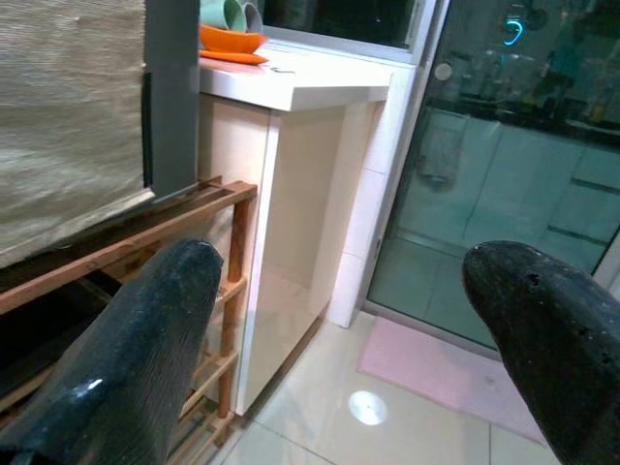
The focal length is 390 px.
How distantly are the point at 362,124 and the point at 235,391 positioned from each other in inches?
27.75

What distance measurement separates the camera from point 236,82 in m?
0.613

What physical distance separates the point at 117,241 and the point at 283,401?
76.2 cm

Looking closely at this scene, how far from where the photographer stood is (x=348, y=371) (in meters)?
1.152

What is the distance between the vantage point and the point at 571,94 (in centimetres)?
104.4

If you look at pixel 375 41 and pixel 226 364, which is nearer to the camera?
pixel 226 364

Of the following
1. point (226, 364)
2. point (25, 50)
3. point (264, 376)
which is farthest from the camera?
point (264, 376)

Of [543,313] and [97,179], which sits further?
[97,179]

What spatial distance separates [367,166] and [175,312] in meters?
1.095

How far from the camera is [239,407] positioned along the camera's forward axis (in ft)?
2.899

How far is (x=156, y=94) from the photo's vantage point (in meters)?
0.423

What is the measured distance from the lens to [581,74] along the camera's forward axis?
1020 mm

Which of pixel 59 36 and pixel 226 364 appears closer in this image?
pixel 59 36

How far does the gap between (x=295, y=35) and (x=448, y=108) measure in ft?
1.604

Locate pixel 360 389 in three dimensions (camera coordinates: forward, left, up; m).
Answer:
(1.102, -0.147, -0.459)

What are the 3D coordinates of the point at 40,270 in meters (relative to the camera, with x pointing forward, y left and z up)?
(0.350, 0.237, -0.040)

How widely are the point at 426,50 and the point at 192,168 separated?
0.808 meters

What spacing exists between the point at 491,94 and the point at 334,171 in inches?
21.43

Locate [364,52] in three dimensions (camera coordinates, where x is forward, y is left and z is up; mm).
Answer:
(1067, -153, 468)

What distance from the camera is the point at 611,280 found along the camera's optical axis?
115.1 cm

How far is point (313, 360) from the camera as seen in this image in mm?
1164

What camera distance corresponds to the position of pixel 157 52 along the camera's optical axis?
405 mm

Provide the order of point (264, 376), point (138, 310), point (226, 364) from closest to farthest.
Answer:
point (138, 310)
point (226, 364)
point (264, 376)
